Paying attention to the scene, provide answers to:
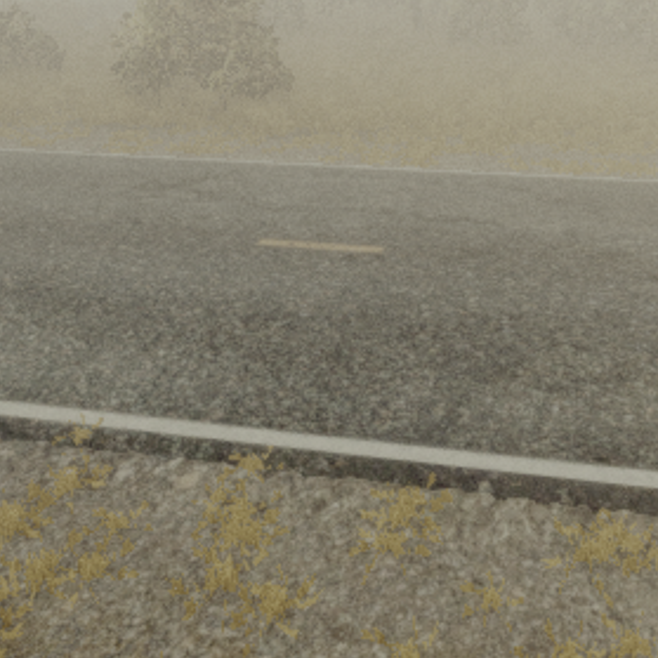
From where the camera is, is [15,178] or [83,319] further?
[15,178]

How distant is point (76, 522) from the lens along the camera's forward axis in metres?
7.06

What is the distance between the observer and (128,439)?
772 cm

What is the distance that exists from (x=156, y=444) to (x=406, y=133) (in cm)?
1003

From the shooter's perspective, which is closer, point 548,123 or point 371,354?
point 371,354

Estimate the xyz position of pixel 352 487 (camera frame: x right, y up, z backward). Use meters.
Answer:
(0.27, -1.26, -6.83)

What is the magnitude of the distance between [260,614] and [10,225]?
8.28 meters

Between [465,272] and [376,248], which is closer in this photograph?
[465,272]

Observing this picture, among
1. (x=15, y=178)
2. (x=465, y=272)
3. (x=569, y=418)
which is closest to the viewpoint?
(x=569, y=418)

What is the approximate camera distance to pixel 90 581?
6.50 meters

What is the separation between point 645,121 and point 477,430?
10349 mm

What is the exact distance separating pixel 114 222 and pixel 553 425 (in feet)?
25.0

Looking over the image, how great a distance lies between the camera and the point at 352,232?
10.8 meters

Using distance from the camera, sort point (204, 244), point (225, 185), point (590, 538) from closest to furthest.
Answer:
point (590, 538) < point (204, 244) < point (225, 185)

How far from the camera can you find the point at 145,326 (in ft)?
30.2

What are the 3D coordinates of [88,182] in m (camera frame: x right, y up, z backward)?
(-3.95, 2.61, -13.80)

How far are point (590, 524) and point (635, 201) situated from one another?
6.47 m

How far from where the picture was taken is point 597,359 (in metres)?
7.48

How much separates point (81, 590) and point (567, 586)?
3.49 m

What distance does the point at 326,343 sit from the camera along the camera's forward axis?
8.42 m

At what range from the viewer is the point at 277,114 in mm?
16840

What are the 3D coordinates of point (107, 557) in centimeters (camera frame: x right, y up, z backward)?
(-153, -159, -657)
